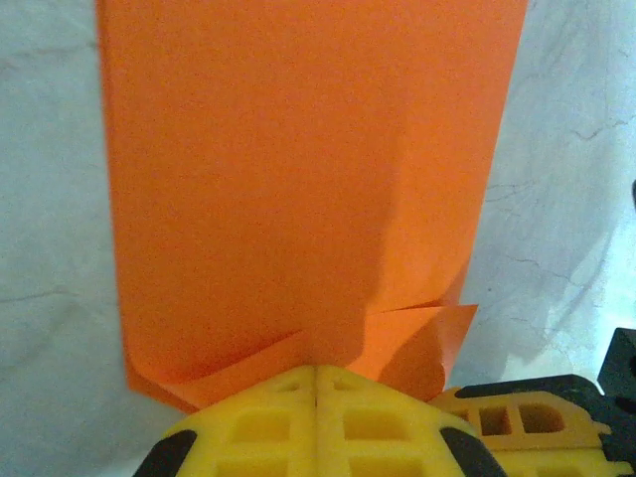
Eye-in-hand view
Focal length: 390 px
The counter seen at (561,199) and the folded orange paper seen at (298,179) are 5.1 in apart.
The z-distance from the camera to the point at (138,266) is 2.5 in.
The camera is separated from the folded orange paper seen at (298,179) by 2.9 in.
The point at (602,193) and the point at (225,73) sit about 7.4 in from each other.
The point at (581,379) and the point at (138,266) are 4.9 in apart.
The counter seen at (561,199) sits 6.0 in from the camera.
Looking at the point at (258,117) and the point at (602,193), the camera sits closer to the point at (258,117).
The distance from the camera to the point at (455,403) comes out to 4.7 in.
